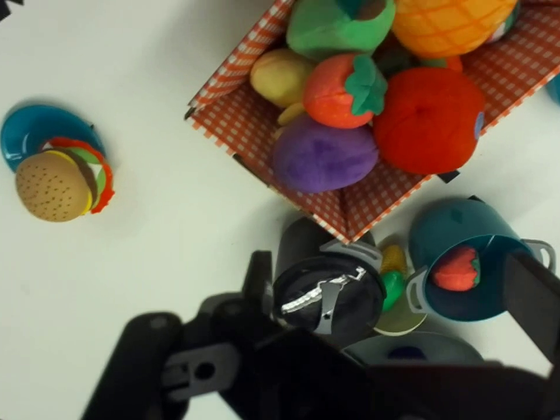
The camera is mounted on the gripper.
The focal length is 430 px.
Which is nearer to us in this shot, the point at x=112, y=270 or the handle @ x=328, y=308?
the handle @ x=328, y=308
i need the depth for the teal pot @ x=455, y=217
roughly 438mm
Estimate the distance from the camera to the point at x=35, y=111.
roughly 420mm
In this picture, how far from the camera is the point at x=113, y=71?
roughly 406mm
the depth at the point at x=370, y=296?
roughly 408mm
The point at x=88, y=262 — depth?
roughly 516mm
